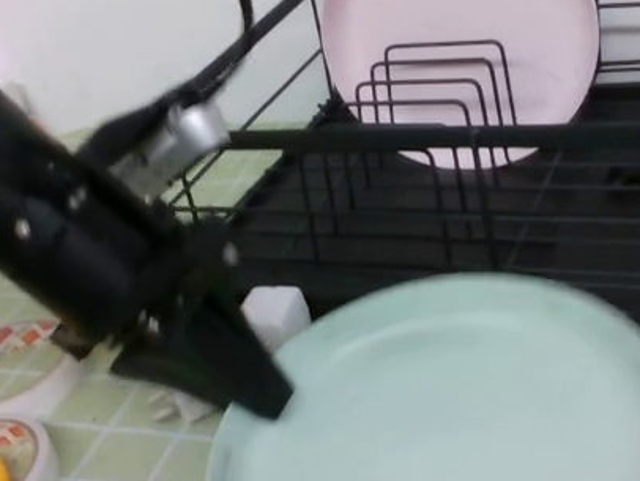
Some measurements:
Query: The small white block seen at <273, 319> is how far from the spot at pixel <330, 311> (inches)? Number only.
Result: 1.8
Query: i need the depth for the spot at pixel <279, 420>
Report lengths in inches. Number only.
Result: 19.0
Query: which is nearer, the spot at pixel <66, 418> or the spot at pixel <254, 388>
Result: spot at pixel <254, 388>
Query: farther from camera: the spot at pixel <18, 458> than the spot at pixel <385, 245>? Write 1 for yes and 0 for no.
Result: 0
Query: From where this photo was taken, how far away is the small white block seen at <273, 319> (inches)? Number only.
Result: 21.5
Query: How far is the spot at pixel <66, 418> located from the spot at pixel <18, 458> (inches)? Number only.
Result: 1.3
Query: The spot at pixel <330, 311> vs the spot at pixel <596, 374>: is the first one farther from the camera? Write 1 for yes and 0 for no.
Result: 1
